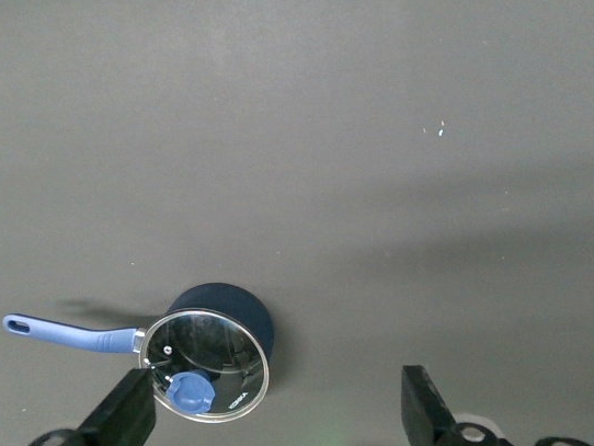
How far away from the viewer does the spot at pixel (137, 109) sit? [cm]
About 53.3 cm.
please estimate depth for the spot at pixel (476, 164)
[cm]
Its depth is about 50.5 cm.
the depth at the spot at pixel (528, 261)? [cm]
The depth is 53.5 cm.
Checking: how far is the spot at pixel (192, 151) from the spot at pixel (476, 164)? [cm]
Somewhere around 35.0 cm.
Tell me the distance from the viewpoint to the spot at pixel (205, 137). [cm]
Around 53.4 cm.
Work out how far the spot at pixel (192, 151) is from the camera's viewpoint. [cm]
The camera is 54.2 cm from the spot at pixel (192, 151).
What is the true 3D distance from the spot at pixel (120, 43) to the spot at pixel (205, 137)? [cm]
That's roughly 14.6 cm.
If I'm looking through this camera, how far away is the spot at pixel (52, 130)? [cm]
About 55.5 cm.
